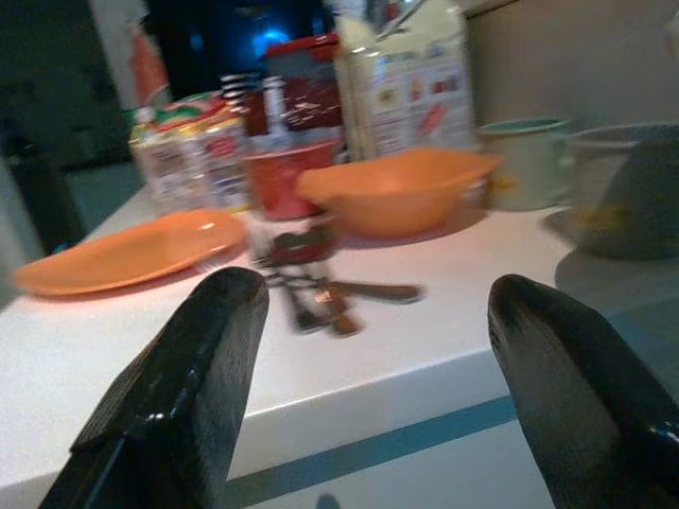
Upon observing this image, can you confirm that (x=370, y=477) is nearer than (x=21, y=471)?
No

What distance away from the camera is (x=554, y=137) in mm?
395

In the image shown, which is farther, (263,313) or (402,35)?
(402,35)

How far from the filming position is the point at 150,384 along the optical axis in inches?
2.43

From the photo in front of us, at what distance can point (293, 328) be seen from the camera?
0.28m

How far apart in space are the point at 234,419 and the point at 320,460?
18.6 centimetres

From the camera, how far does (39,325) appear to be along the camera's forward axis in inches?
13.65

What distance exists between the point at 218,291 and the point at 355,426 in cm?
16.5

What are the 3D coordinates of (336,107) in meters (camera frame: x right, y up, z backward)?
(-0.009, 0.198, -0.585)

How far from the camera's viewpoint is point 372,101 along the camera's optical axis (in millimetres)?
516

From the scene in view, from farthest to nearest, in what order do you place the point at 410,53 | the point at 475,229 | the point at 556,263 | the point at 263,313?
1. the point at 410,53
2. the point at 475,229
3. the point at 556,263
4. the point at 263,313

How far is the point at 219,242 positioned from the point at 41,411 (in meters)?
0.25

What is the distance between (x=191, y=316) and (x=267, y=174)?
17.39 inches

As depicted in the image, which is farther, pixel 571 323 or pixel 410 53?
pixel 410 53

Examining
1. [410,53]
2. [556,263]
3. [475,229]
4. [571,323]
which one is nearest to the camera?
[571,323]

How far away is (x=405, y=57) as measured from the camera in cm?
51.1

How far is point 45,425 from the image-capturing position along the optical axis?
0.22m

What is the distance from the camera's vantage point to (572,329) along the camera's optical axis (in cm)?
7.0

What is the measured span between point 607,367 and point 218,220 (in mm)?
513

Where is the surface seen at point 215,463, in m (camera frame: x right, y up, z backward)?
(-0.021, -0.034, -0.070)

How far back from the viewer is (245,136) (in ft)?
1.94

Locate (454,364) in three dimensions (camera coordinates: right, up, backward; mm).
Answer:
(58, -58, -225)

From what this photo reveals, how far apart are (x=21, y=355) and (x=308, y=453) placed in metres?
0.23
